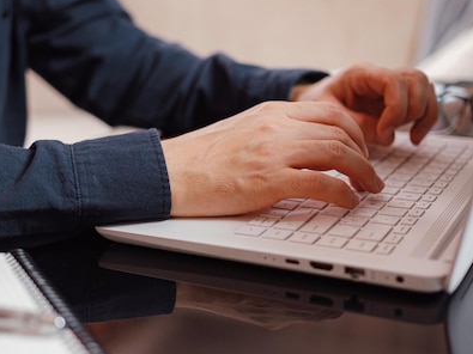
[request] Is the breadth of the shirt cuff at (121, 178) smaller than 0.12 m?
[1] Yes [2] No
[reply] [1]
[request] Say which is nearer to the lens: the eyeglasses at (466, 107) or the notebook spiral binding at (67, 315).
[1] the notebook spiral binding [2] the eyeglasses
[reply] [1]
